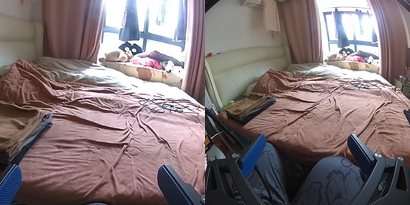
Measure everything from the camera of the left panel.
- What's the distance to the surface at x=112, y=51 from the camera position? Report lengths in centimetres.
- Around 194.5 centimetres.
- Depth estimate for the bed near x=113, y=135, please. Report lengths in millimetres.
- Its depth is about 657 millimetres.
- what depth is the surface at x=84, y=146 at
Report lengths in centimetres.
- It's about 55.0 centimetres away.
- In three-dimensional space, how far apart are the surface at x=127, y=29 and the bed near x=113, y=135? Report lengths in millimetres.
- Roughly 1835 millimetres.
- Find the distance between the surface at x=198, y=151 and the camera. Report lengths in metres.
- Estimated at 0.576 metres.
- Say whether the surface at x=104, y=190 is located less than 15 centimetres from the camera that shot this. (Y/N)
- N
